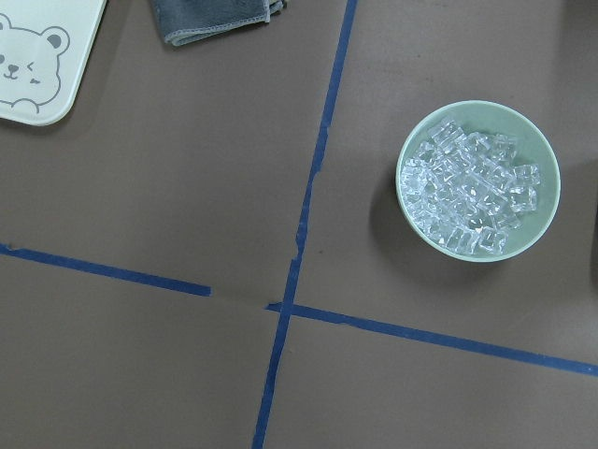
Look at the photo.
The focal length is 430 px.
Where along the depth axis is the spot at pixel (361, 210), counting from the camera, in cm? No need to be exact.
41 centimetres

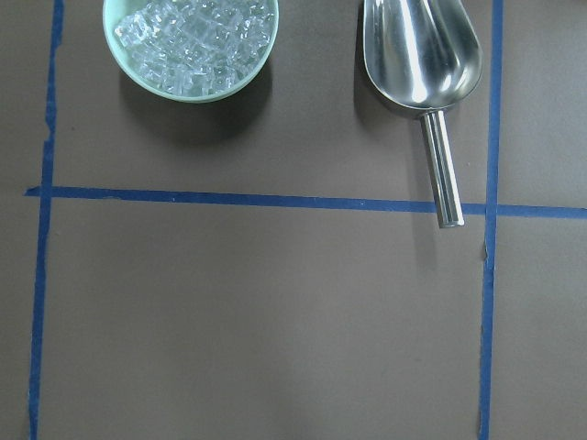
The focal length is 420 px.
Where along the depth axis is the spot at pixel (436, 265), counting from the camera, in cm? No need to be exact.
39 centimetres

